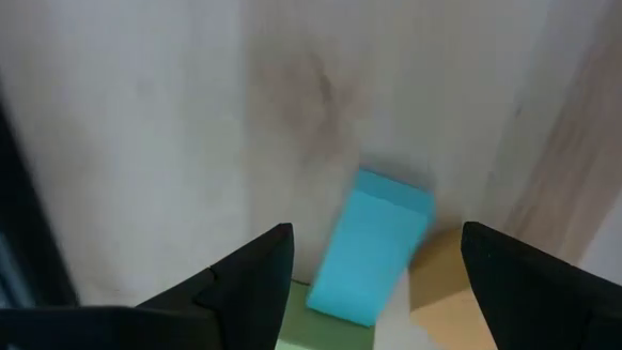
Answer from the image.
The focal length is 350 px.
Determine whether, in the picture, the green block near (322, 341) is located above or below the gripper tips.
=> below
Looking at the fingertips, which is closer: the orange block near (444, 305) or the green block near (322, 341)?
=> orange block
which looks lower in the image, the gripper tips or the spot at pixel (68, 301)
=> the spot at pixel (68, 301)
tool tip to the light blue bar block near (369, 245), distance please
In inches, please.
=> 0.5
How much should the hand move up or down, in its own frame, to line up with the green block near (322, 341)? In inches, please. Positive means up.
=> -1.9
